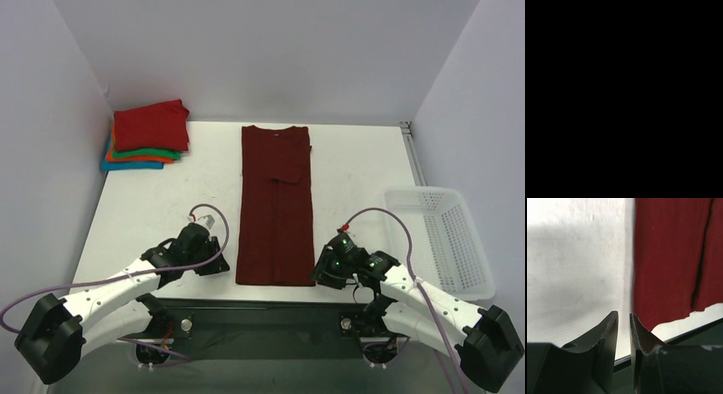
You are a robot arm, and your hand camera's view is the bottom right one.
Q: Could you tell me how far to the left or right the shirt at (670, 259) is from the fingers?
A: 2.3in to the right.
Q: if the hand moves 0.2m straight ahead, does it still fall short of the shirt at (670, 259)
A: No
